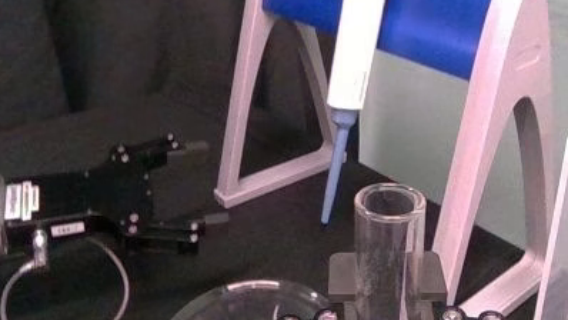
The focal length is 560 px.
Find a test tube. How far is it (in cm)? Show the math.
Location: (388, 207)
Edge pixels: (357, 284), (418, 284)
Apparent size = 418 − 357 = 61 px
Real size ≈ 1.5 cm
Distance = focal length × real size ÷ apparent size = 560 × 1.5 ÷ 61 = 13.8 cm
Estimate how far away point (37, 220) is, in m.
0.381
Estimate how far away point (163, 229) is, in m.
0.404
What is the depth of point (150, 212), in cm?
41.2
